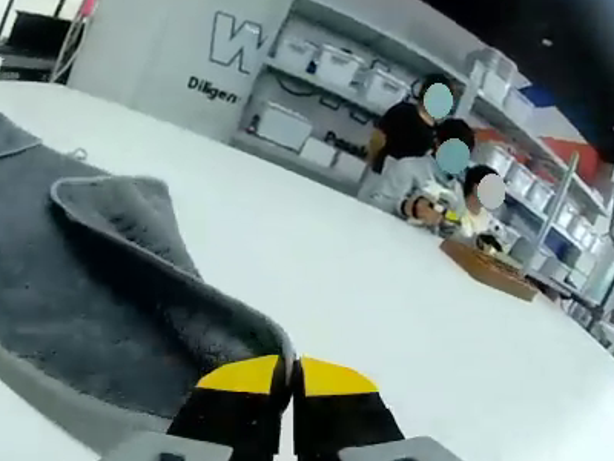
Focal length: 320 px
what is the distance from camera to point (303, 13) minus the distance to point (441, 91)
A rough figure will do.
Answer: 0.3 m
between point (82, 372) and point (215, 82) which is further from camera
A: point (82, 372) B: point (215, 82)
Answer: B
Estimate the real-world distance between point (441, 91) and point (206, 109).
A: 3.5 m B: 1.9 m
Answer: B
Next: point (516, 424) or point (42, 352), which is closer to the camera?
A: point (42, 352) B: point (516, 424)
Answer: A
How far from the camera would you say point (206, 109) is?
A: 1.4 m B: 4.5 m C: 7.8 m D: 2.5 m
Answer: D
How far off is point (42, 352) from point (303, 13)?
A: 1.5 m B: 2.7 m
Answer: B
